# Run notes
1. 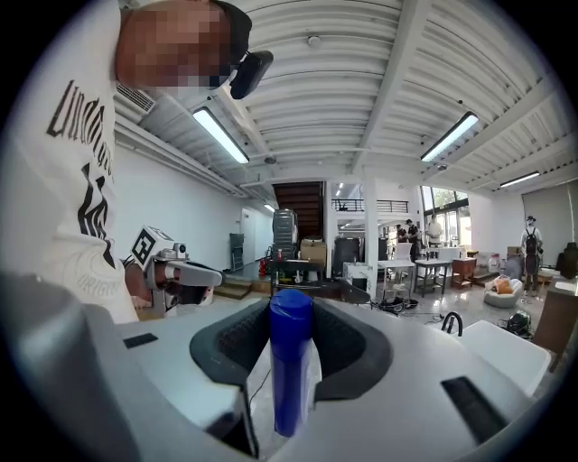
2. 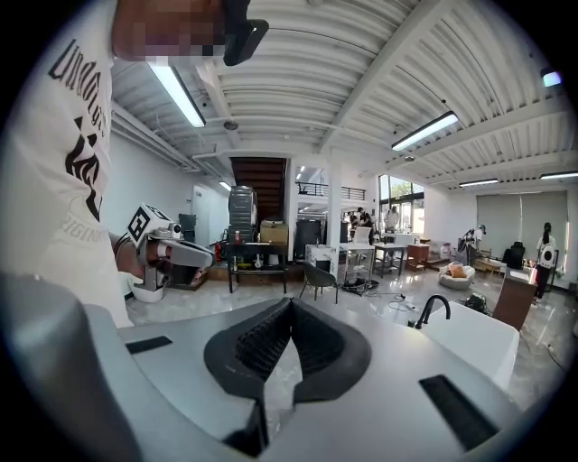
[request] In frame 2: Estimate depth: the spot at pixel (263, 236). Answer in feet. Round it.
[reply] 9 ft.
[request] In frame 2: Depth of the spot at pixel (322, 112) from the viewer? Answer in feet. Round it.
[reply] 5 ft.
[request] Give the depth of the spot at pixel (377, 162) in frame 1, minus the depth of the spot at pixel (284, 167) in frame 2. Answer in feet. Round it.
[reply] -2 ft.
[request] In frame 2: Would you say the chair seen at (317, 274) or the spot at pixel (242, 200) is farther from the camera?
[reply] The spot at pixel (242, 200).
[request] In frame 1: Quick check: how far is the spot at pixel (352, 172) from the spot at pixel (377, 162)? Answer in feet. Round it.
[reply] 2 ft.
